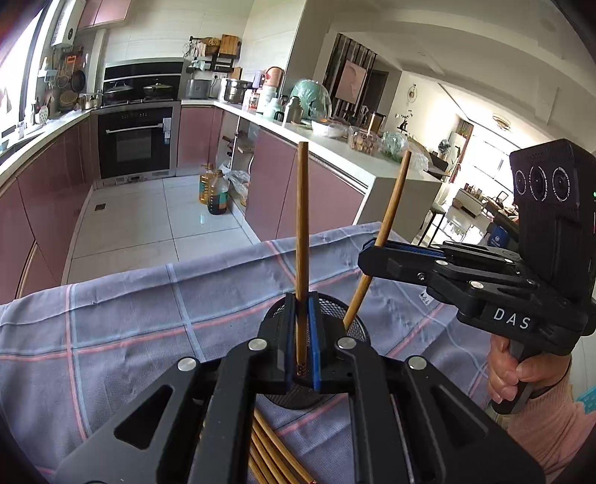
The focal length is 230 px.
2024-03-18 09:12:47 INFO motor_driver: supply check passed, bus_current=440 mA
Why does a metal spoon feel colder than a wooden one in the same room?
Metal conducts heat away from your hand faster than wood does.
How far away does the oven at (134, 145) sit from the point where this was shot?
5.2 ft.
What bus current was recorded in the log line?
440 mA
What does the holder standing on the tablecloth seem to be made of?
It seems to be made of black metal mesh.
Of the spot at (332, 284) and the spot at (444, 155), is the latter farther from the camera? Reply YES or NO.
YES.
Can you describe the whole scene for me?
A table with a checked cloth stands in front of a kitchen with pinkish-purple cabinets, pale counters and a built-in oven. Black gripper jaws reach in from the bottom, near several wooden sticks and a dark mesh cup. On the right, a hand holds another black gripper, with more of the home visible behind it.
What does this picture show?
It shows two black grippers working with wooden sticks and a mesh cup on a cloth-covered table, with a kitchen in the background.
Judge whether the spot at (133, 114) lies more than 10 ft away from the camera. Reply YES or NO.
NO.
